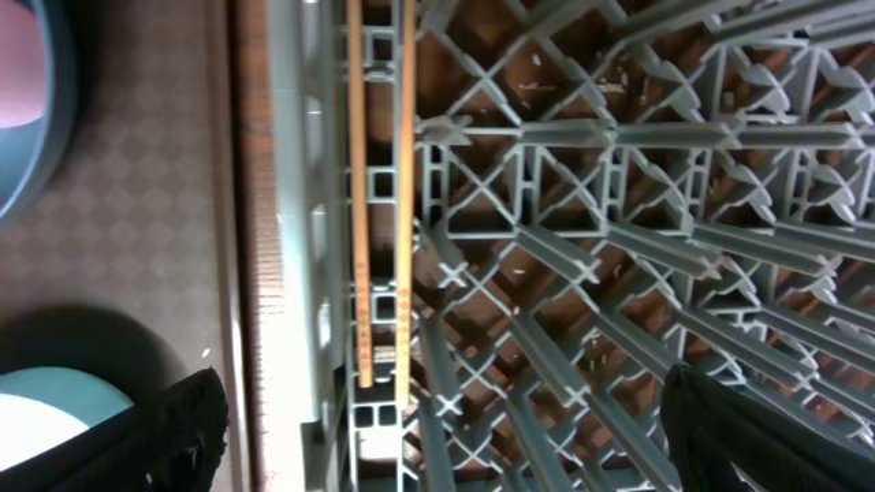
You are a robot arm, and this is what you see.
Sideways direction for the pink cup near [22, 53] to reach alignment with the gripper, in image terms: right.
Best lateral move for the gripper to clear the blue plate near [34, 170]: right.
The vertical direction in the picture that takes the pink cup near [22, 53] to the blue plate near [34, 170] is down.
